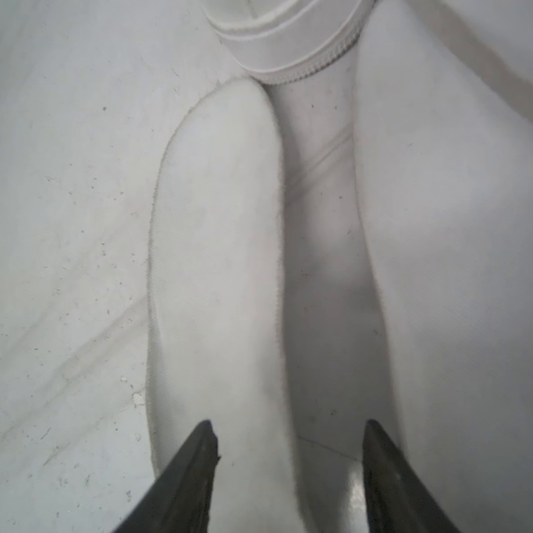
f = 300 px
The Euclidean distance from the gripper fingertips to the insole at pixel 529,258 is 92 mm.
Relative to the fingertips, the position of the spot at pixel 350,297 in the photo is higher.
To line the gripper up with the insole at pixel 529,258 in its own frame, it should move 75 mm to the right and 48 mm up.
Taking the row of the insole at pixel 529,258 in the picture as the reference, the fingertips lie below it.
